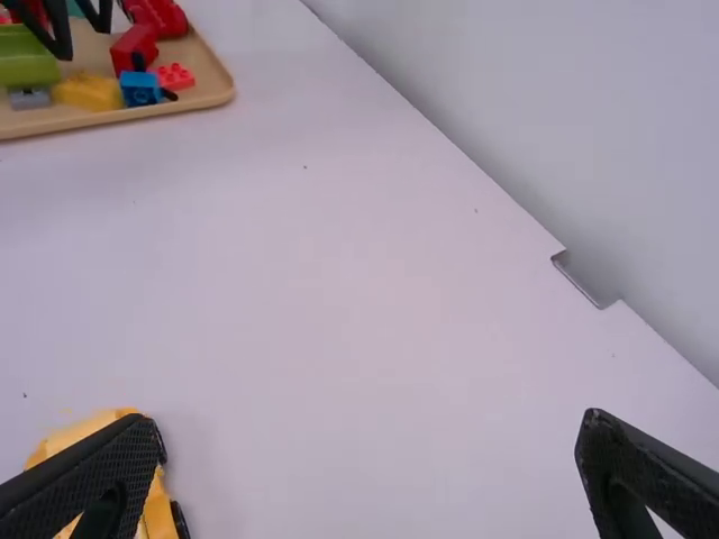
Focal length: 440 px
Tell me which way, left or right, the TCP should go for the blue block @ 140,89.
left
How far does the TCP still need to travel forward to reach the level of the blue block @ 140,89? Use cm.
38.3 cm
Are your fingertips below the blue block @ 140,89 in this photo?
yes
